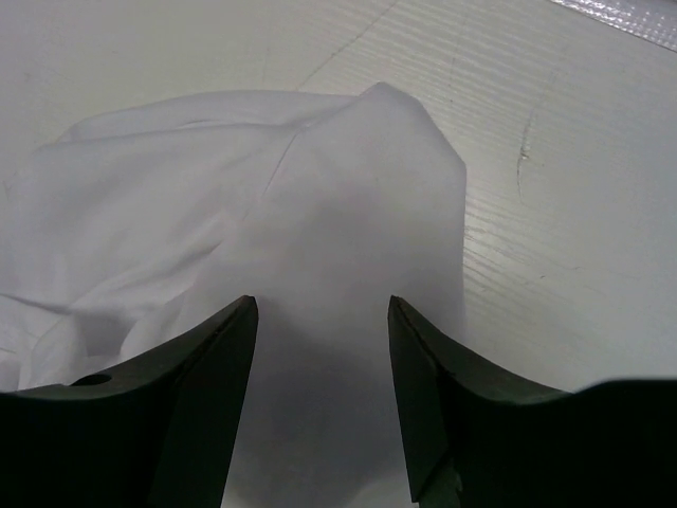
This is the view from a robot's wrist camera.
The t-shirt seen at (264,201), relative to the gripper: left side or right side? left
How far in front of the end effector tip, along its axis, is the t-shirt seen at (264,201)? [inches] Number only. 2
